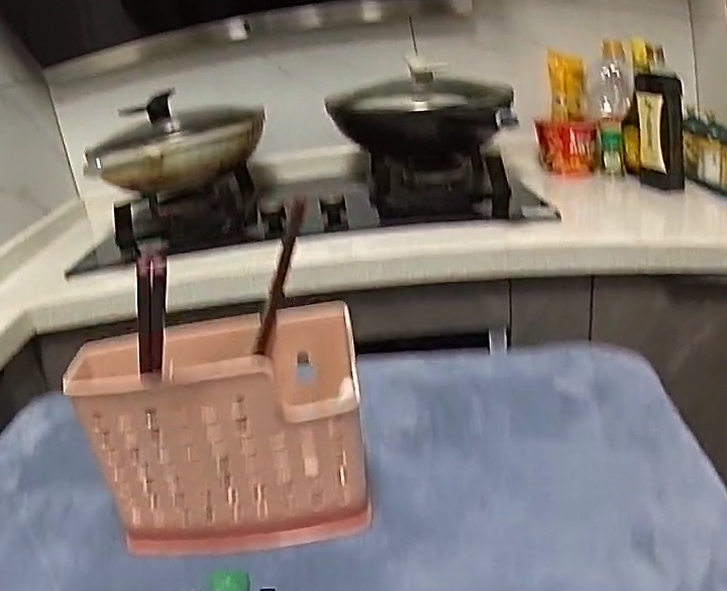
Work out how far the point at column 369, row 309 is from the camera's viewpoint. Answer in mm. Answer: 843
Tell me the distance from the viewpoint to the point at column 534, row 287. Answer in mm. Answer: 836
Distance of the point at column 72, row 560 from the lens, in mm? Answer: 409
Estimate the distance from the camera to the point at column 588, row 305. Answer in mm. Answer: 847
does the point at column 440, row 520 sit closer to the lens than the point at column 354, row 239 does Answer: yes
